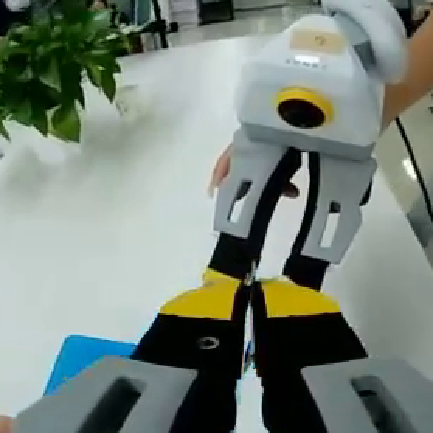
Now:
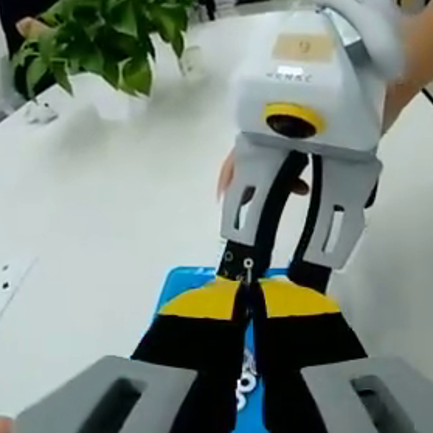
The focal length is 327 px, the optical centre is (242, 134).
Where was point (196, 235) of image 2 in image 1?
[106, 294]
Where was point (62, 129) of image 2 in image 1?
[7, 169]
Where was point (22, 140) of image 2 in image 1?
out of view
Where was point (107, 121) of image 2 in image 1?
[46, 165]
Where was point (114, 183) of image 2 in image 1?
[43, 234]
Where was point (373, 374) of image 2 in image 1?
on the gripper
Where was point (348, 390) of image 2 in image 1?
on the gripper
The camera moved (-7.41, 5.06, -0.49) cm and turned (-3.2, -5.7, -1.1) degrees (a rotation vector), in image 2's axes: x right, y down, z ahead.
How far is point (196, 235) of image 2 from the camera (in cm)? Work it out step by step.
In image 1: (106, 294)
Lens distortion: too large to triangulate
Depth ≈ 34.7 cm
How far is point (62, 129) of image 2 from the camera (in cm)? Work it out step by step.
In image 1: (7, 169)
Lens distortion: too large to triangulate
Depth ≈ 69.5 cm
